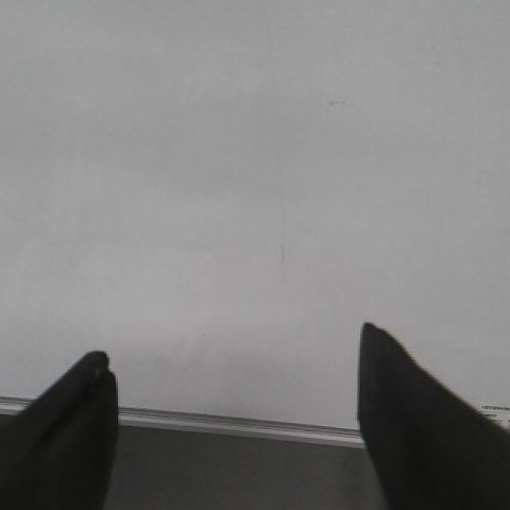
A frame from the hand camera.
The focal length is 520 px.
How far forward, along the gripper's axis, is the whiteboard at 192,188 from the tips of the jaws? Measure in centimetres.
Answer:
About 20.6 centimetres, forward only.
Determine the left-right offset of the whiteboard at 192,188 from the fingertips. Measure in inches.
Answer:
Best guess: 1.1 inches left.
